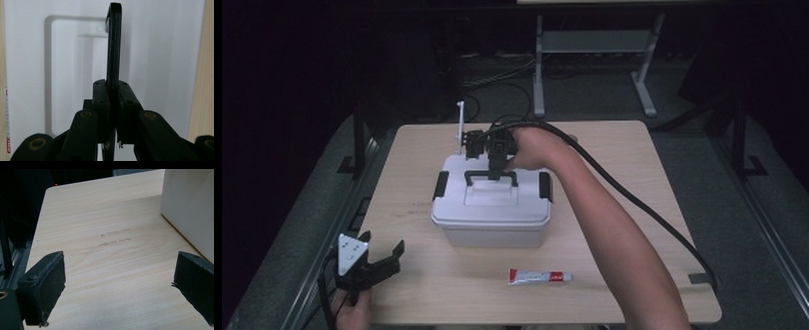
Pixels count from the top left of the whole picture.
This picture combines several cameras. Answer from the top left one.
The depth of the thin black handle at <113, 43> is 87mm.
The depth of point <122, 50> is 163mm.
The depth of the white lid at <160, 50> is 169mm.
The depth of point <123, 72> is 167mm.
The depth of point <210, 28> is 299mm.
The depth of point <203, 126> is 330mm.
